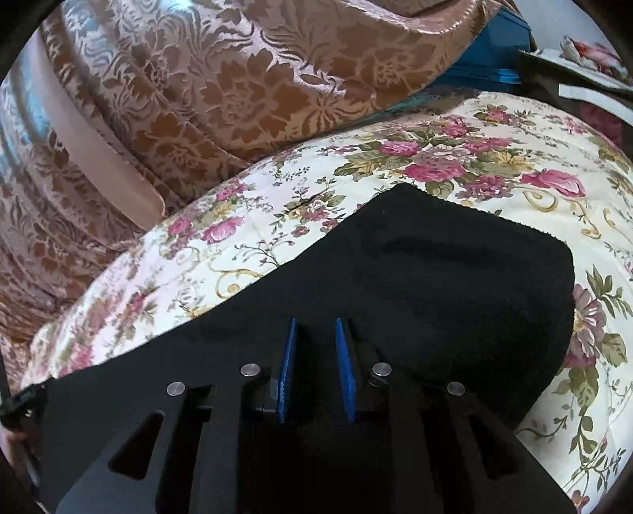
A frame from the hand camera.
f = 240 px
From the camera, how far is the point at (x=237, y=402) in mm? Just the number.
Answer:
61
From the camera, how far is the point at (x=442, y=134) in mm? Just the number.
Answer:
273
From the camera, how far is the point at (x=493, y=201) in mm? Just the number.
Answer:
144
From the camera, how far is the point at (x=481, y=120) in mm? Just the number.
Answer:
266
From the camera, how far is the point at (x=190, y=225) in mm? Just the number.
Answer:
344
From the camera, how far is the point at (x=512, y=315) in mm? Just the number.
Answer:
84
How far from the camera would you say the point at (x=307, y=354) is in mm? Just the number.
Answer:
110
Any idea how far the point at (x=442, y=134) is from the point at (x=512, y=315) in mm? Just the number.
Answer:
291
